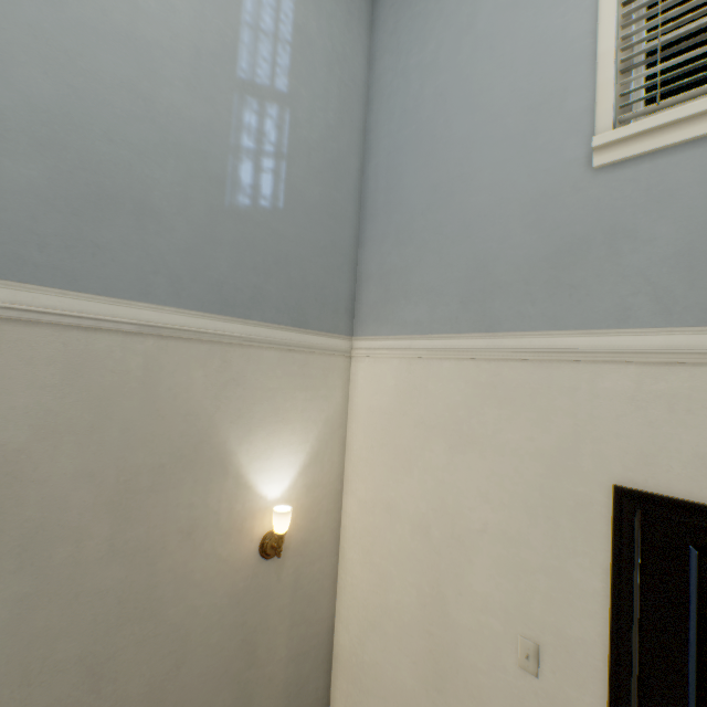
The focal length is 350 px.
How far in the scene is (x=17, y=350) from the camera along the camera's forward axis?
117 centimetres

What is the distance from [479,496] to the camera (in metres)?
1.68

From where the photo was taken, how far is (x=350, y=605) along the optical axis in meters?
2.17

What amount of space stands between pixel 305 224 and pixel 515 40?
137 centimetres

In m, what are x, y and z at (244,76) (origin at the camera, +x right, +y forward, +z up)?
(-0.54, 1.76, 1.38)

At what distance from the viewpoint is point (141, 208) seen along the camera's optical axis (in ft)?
4.72

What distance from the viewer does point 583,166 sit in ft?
4.90

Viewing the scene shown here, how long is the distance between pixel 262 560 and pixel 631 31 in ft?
9.52

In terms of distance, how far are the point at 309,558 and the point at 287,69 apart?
2786mm

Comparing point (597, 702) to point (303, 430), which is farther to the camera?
point (303, 430)

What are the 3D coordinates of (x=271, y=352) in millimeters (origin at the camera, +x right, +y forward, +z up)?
(-439, 1888, 3)

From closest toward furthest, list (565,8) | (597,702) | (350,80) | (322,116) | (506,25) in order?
(597,702) < (565,8) < (506,25) < (322,116) < (350,80)

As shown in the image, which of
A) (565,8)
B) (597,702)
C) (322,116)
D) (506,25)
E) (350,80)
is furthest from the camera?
(350,80)

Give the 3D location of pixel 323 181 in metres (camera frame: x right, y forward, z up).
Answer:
(-0.18, 2.14, 1.04)

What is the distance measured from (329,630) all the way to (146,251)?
239 centimetres

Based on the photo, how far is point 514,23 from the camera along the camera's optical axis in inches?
69.0

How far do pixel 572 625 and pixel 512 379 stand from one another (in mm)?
988

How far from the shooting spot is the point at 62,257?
4.13 ft

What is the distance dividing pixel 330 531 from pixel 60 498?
1.45 m

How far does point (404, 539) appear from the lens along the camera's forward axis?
194cm

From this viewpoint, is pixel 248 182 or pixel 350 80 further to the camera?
pixel 350 80

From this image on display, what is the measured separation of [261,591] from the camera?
1857 millimetres

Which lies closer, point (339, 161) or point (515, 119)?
point (515, 119)
